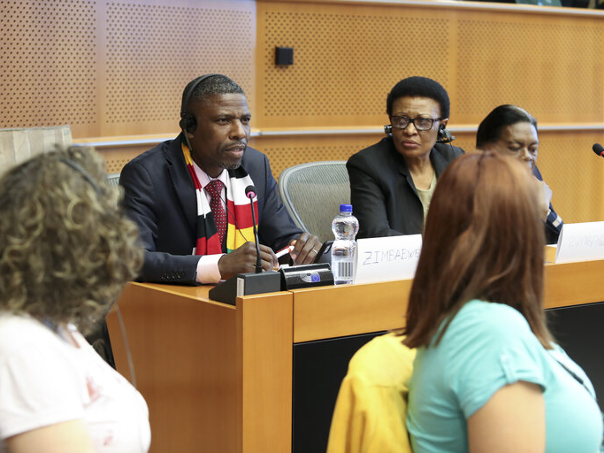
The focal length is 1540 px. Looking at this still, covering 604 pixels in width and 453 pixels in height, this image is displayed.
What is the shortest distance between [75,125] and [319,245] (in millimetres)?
3006

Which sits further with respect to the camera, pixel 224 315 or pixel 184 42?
pixel 184 42

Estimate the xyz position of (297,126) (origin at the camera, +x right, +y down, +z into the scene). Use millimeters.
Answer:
(-25, -577, 8860)

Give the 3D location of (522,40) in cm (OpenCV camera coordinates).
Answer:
(143, -121, 1001)

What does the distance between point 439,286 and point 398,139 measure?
10.9ft

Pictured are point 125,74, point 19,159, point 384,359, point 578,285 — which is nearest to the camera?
point 384,359

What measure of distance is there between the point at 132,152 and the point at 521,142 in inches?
107

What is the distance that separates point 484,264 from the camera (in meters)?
2.21

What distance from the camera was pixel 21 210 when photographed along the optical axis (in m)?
1.93

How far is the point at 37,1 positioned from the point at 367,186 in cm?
216

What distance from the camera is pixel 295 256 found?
4523 millimetres

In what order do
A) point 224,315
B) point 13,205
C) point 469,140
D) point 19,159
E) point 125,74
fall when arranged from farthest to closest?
point 469,140 → point 125,74 → point 19,159 → point 224,315 → point 13,205

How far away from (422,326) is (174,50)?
572 cm

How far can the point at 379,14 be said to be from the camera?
9161 millimetres

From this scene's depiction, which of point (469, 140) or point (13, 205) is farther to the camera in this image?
point (469, 140)

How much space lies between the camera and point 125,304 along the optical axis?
4.29 metres

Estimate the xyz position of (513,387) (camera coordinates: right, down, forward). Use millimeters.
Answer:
(282, 215, 2057)

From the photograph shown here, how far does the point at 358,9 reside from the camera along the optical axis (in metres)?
9.02

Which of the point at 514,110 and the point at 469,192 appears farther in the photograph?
the point at 514,110

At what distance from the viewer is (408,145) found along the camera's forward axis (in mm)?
5484

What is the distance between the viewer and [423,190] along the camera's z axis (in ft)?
18.3

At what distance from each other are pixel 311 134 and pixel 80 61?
206 cm

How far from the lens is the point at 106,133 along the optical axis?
7.51 metres
